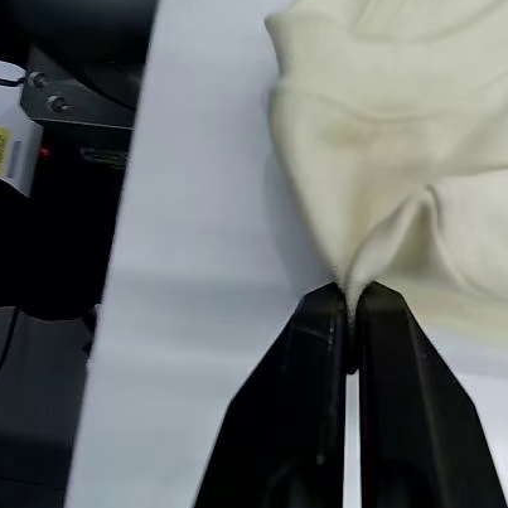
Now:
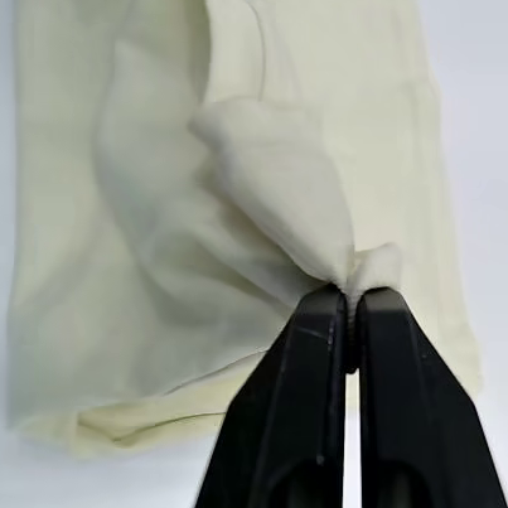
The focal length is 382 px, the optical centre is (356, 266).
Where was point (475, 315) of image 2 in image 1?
out of view
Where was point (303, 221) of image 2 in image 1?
moved
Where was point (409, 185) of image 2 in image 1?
out of view
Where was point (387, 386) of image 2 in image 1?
on the gripper
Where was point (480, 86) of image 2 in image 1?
out of view
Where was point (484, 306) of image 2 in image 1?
out of view
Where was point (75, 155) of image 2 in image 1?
out of view
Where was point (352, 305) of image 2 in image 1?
on the gripper
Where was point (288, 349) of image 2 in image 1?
on the gripper
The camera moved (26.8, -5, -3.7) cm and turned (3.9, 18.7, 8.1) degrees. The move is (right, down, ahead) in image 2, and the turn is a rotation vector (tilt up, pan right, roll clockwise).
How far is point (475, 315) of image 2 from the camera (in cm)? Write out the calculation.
In image 1: out of view, so can't triangulate
Depth by eye ≈ 24.8 cm
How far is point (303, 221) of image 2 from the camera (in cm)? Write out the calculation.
In image 1: it moved, so can't triangulate
Depth by eye ≈ 9.5 cm
